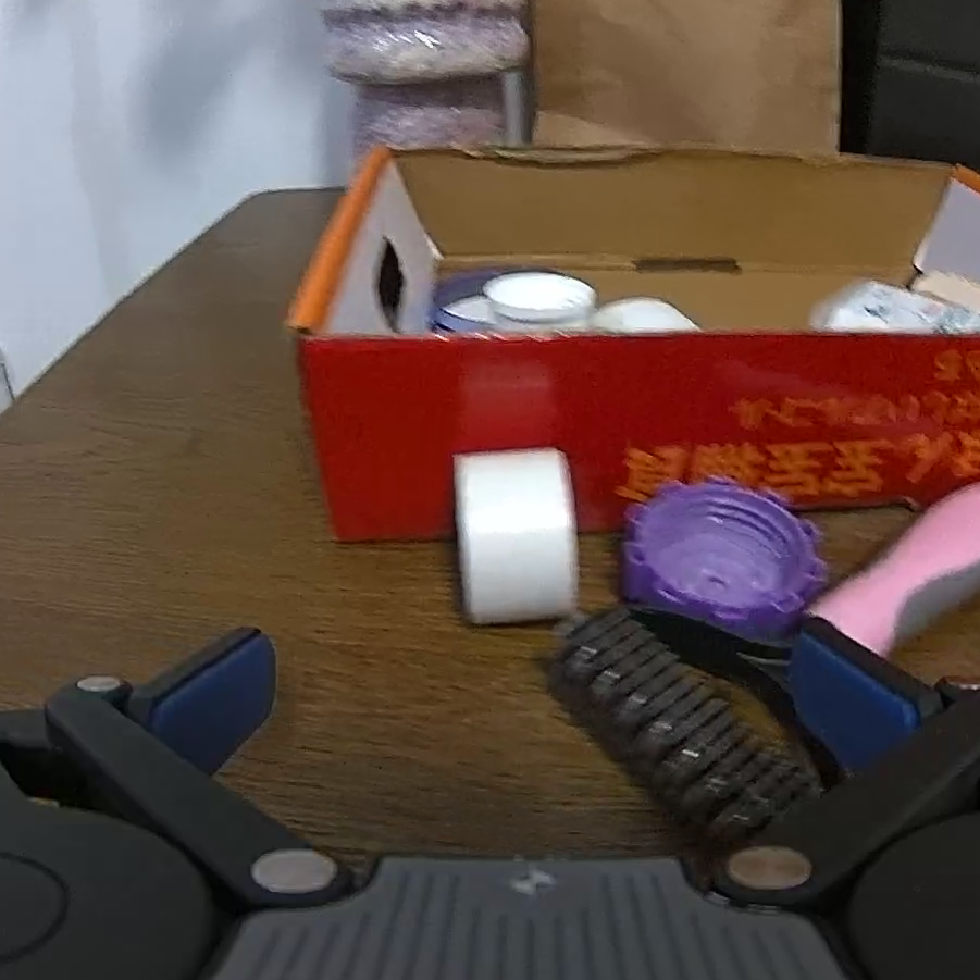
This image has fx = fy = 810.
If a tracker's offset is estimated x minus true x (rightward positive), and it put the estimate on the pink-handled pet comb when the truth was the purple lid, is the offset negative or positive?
positive
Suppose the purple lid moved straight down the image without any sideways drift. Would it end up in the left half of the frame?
no
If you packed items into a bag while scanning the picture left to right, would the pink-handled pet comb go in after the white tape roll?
yes
